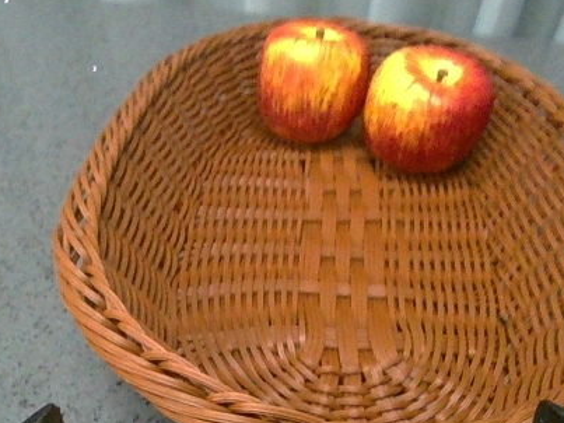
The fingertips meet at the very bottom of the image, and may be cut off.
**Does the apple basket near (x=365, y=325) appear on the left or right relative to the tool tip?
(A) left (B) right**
(B)

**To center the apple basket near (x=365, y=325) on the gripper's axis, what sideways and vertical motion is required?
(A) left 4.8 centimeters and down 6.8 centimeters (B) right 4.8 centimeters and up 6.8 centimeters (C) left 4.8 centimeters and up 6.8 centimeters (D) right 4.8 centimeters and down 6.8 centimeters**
(D)

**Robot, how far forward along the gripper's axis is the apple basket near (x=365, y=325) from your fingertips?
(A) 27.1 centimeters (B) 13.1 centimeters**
(B)

